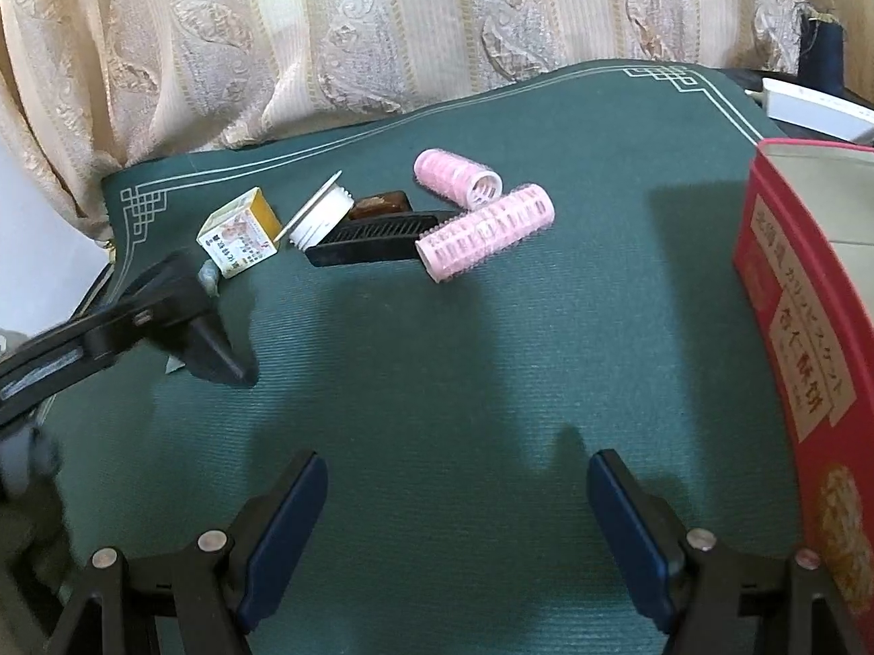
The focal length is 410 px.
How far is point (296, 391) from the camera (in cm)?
19.3
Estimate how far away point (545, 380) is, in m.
0.156
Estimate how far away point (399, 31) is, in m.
0.311
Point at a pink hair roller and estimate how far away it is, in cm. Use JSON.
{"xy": [469, 238], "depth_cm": 19.2}
